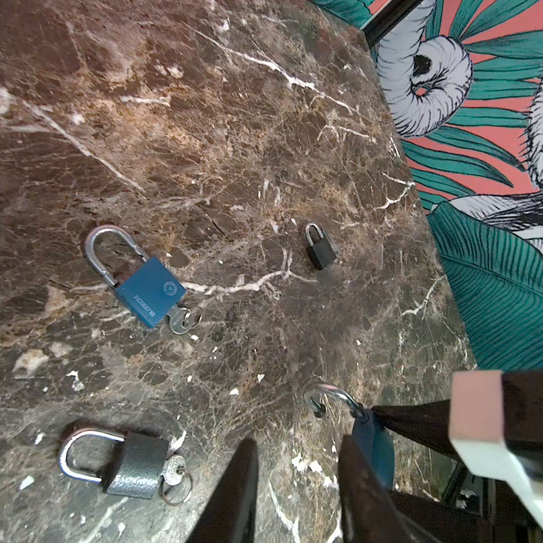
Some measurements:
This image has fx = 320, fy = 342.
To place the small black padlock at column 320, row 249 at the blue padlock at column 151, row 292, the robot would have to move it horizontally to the left in the image.
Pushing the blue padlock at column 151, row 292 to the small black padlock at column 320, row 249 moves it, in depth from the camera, farther
